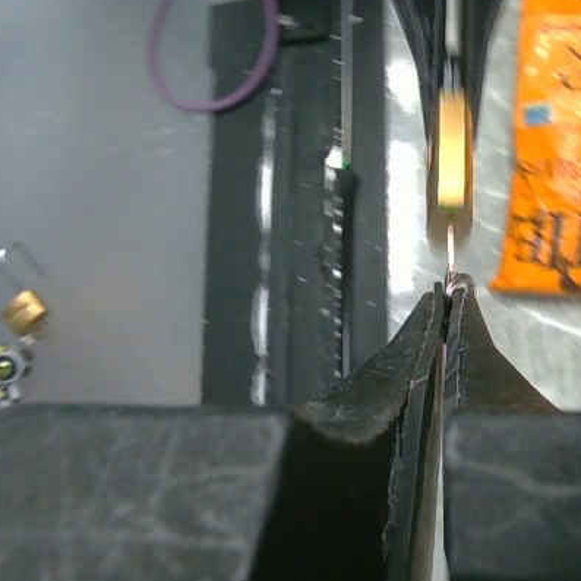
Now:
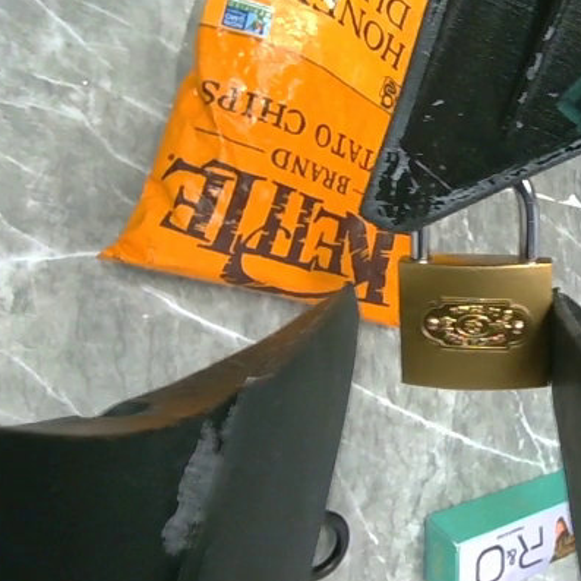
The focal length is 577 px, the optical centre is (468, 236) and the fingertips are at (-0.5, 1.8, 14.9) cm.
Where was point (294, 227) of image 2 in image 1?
out of view
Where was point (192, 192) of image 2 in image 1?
[527, 234]
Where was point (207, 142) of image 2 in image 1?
[529, 200]
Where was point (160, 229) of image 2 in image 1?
[514, 263]
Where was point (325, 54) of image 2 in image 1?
out of view
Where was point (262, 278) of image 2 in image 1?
out of view
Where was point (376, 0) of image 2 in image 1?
out of view
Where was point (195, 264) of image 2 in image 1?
[541, 282]
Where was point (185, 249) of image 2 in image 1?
[532, 273]
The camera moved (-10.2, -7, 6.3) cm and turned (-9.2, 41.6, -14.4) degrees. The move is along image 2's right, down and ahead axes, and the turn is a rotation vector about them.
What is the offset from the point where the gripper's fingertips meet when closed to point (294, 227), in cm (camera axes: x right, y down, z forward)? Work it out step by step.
Same point in image 1: out of view, so can't triangulate
Estimated depth: about 30.9 cm
Right of the camera = (x - centre x) * depth / focal length = (294 - 468) * 30.9 / 577 = -9.3 cm
Down from the camera = (y - centre y) * depth / focal length = (227 - 236) * 30.9 / 577 = -0.5 cm
Offset = (right, down, depth) - fingertips = (-9.3, -0.5, 30.9) - (-0.5, 1.8, 14.9) = (-8.8, -2.3, 16.0) cm
If I closed now, would that point be between the fingertips? no
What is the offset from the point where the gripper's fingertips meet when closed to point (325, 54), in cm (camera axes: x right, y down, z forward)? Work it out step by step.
Same point in image 1: out of view, so can't triangulate
Estimated depth: about 31.7 cm
Right of the camera = (x - centre x) * depth / focal length = (325 - 468) * 31.7 / 577 = -7.9 cm
Down from the camera = (y - centre y) * depth / focal length = (54 - 236) * 31.7 / 577 = -10.0 cm
Offset = (right, down, depth) - fingertips = (-7.9, -10.0, 31.7) - (-0.5, 1.8, 14.9) = (-7.4, -11.8, 16.8) cm
If I closed now, would that point be between the fingertips? no
